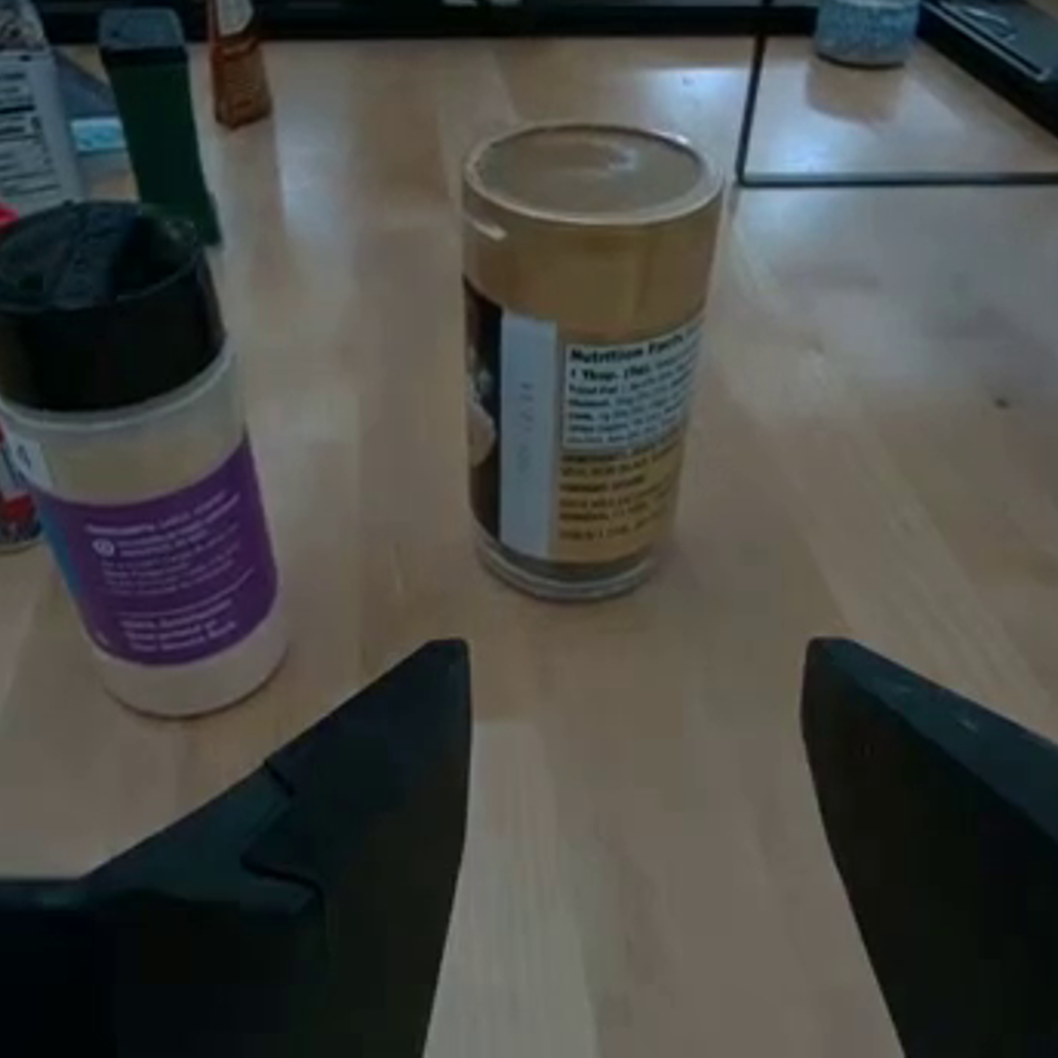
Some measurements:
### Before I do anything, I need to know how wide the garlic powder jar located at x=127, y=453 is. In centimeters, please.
About 4.4 centimeters.

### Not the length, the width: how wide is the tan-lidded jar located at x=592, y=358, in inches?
My estimate is 2.2 inches.

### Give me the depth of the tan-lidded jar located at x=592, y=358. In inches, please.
Maybe 8.8 inches.

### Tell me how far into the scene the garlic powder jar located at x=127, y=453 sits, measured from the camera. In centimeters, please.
About 18.5 centimeters.

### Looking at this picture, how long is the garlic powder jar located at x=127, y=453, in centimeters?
I make the garlic powder jar located at x=127, y=453 about 11.5 centimeters.

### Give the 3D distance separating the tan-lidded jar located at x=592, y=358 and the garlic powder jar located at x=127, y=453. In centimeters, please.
~9.9 centimeters

